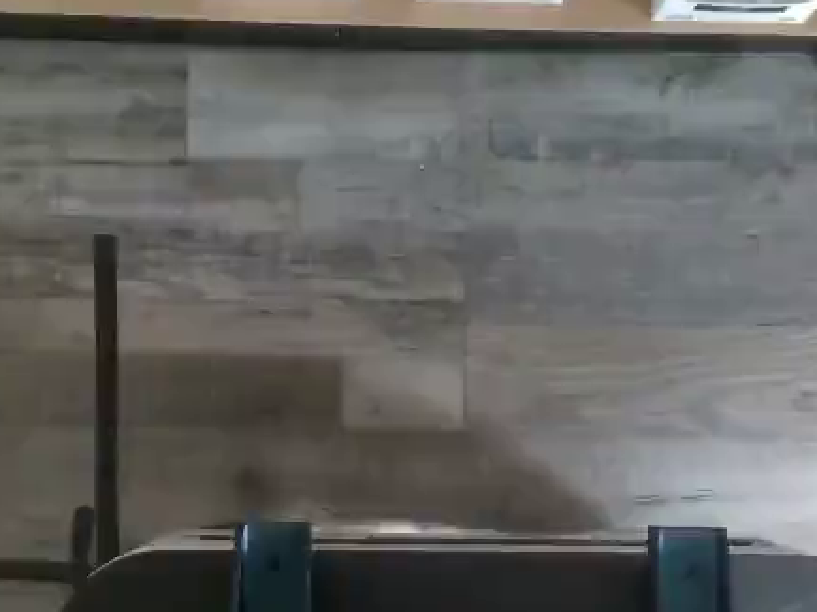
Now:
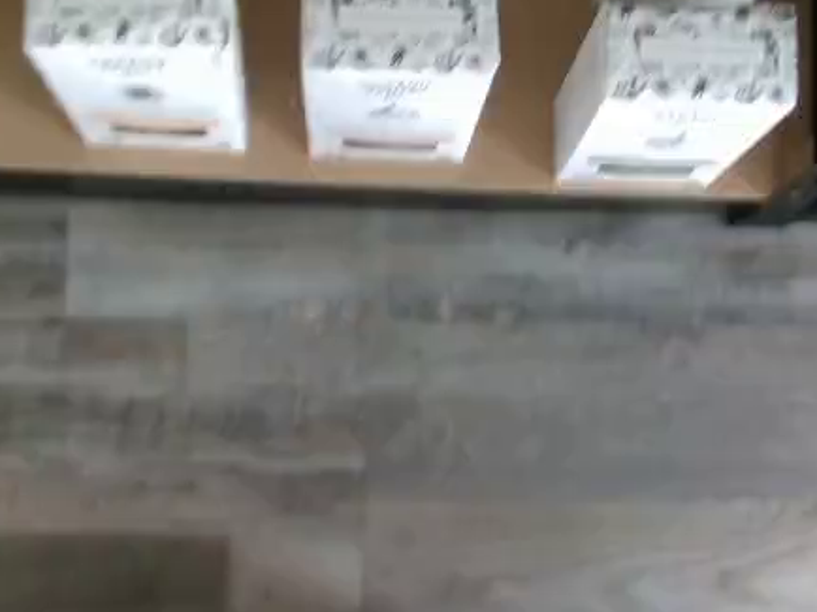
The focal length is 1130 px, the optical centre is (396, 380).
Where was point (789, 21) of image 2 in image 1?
out of view
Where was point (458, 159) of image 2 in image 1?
[557, 0]
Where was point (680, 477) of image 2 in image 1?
[764, 306]
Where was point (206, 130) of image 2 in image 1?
out of view
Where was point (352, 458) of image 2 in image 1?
[454, 288]
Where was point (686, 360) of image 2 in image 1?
[774, 194]
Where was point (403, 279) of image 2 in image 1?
[503, 118]
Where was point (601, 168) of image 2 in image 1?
[697, 7]
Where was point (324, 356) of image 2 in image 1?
[428, 193]
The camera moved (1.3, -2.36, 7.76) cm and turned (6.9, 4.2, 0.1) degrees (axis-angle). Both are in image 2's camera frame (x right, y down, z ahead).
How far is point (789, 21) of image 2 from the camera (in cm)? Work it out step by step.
Same point in image 1: out of view, so can't triangulate
Depth ≈ 70.8 cm
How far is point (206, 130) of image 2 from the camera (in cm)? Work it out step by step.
Same point in image 1: out of view, so can't triangulate
Depth ≈ 83.1 cm
